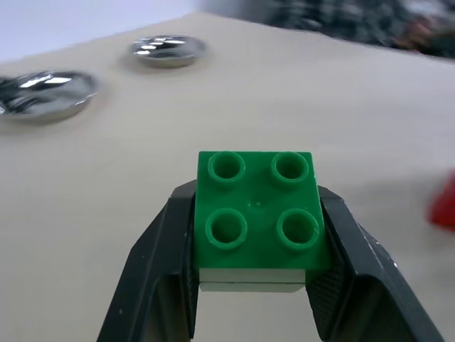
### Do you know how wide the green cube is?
0.033 m

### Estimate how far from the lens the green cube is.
0.071 m

